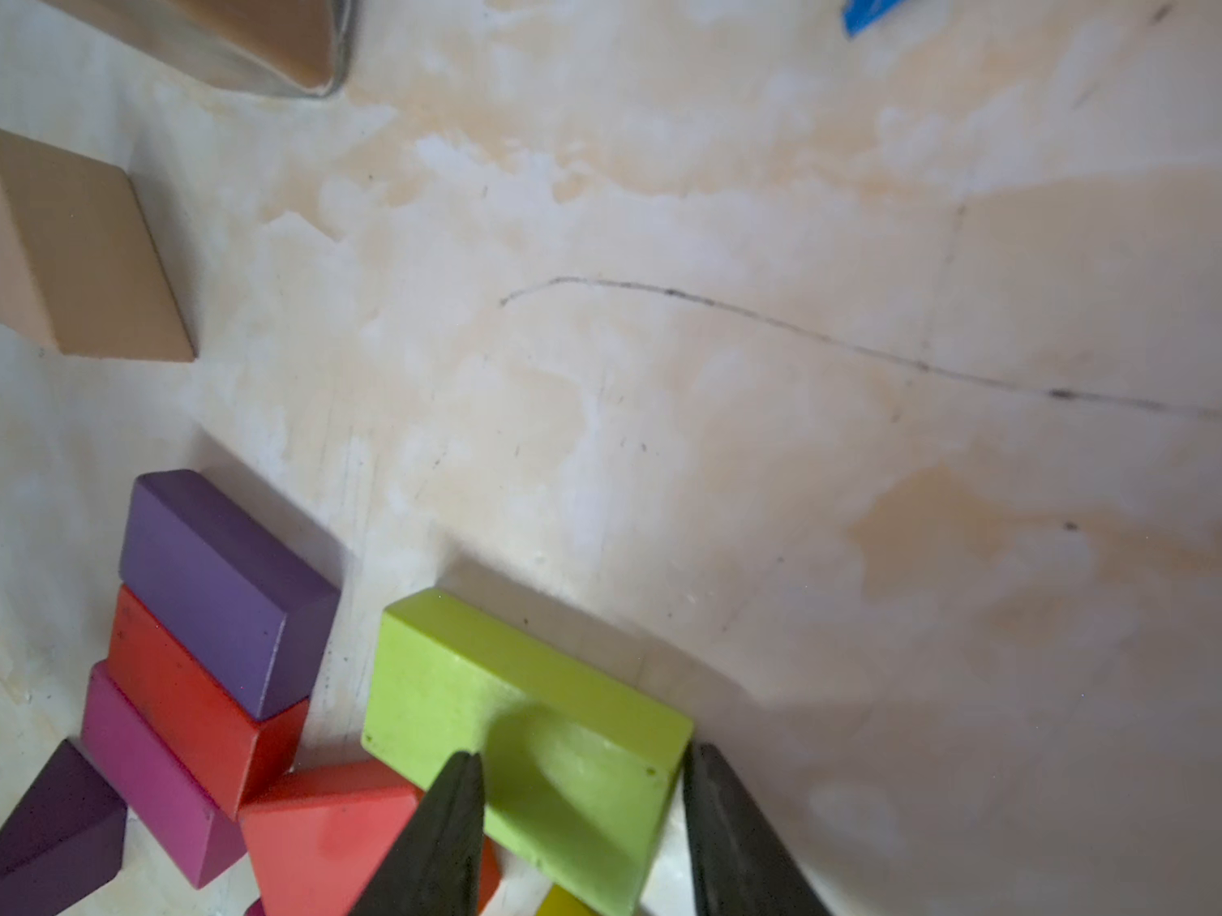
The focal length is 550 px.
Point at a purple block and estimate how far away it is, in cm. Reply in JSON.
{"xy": [236, 596], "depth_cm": 12.3}
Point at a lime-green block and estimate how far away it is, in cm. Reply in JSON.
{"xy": [581, 744], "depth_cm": 8.6}
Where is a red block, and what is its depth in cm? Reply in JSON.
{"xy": [236, 755], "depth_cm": 12.8}
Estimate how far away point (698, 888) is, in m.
0.090
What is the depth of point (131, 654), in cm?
14.2
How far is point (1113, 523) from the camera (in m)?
0.072
